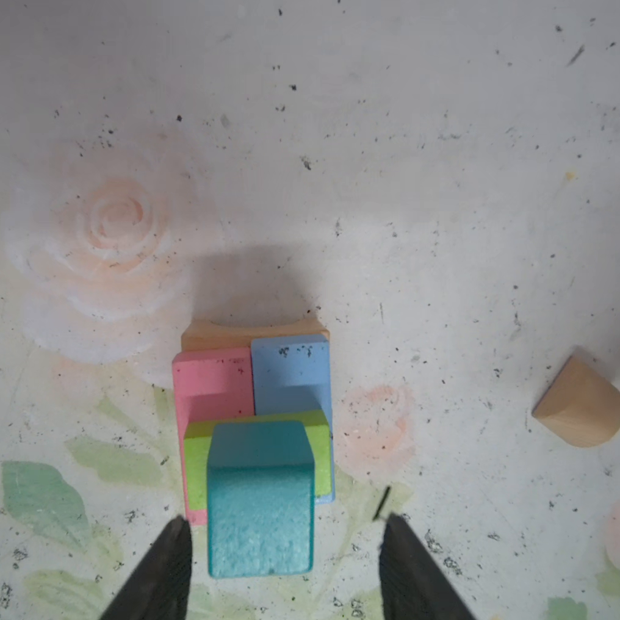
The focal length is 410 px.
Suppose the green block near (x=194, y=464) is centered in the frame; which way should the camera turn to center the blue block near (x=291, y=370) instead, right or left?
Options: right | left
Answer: right
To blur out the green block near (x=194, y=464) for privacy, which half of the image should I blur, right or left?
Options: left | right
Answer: left
